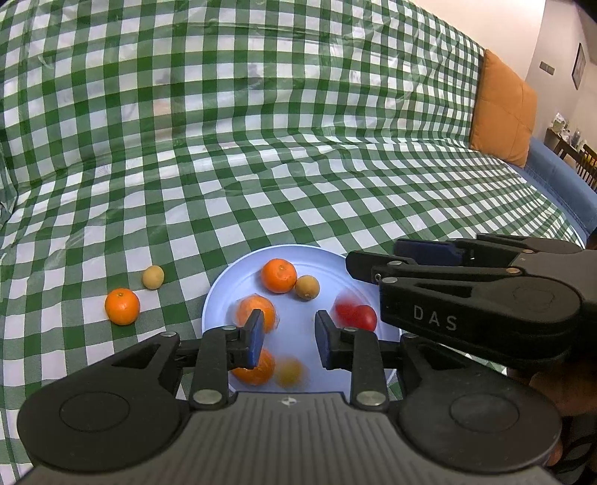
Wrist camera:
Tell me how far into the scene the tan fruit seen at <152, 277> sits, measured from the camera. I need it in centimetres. Approximately 27.3 centimetres.
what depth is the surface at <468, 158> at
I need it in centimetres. Approximately 73.7 centimetres.
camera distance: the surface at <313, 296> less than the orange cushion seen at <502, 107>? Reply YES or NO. YES.
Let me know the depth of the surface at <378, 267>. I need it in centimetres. Approximately 15.6 centimetres.
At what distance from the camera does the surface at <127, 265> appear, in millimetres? Approximately 288 millimetres.
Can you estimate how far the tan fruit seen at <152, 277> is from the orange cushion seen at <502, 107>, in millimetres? Approximately 1176 millimetres.
